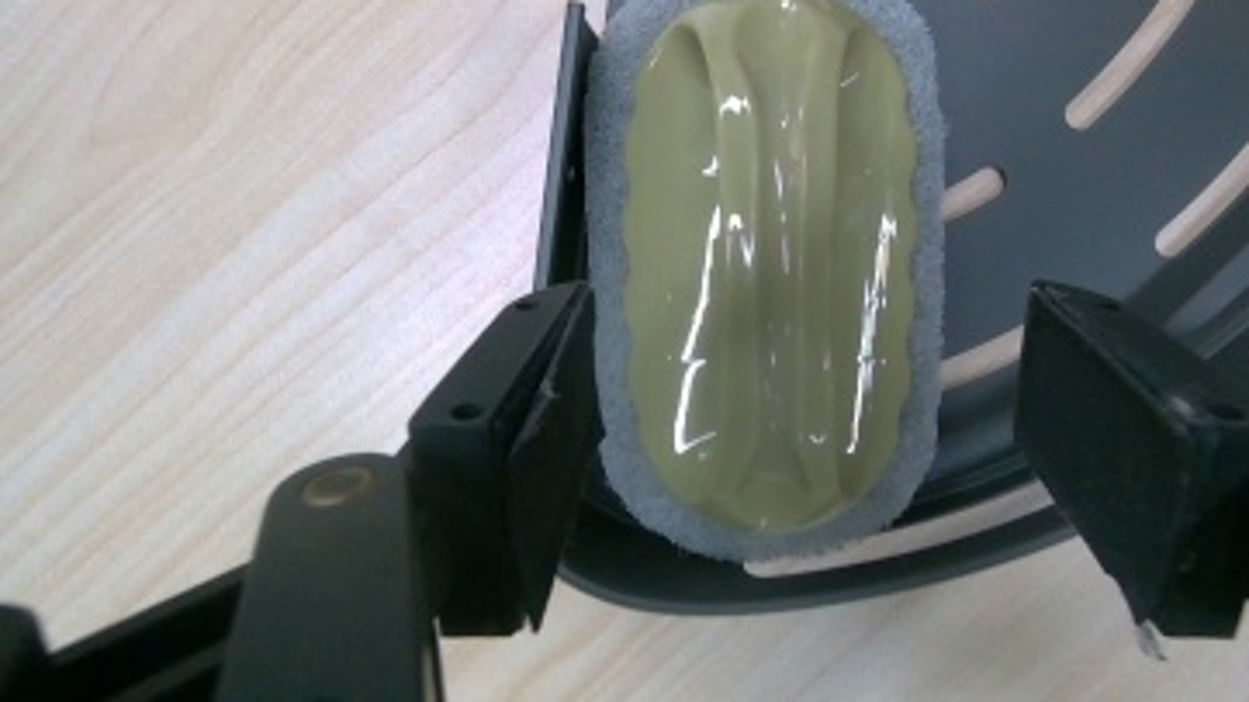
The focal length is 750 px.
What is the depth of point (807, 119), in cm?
14.7
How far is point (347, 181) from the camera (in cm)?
18.8
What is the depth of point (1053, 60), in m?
0.186
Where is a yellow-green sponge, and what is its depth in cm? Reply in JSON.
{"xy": [762, 271], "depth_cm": 15.0}
